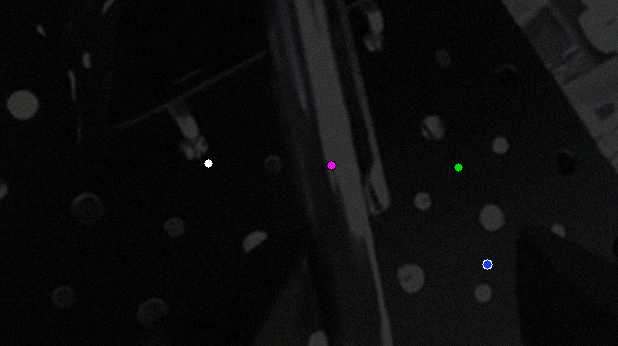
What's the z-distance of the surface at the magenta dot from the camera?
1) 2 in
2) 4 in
2)
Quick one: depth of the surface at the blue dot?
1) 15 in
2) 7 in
2)
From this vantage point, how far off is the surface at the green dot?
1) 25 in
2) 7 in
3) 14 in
2)
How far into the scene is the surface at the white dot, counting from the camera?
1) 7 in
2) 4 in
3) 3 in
1)
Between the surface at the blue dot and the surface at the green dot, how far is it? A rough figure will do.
1 in
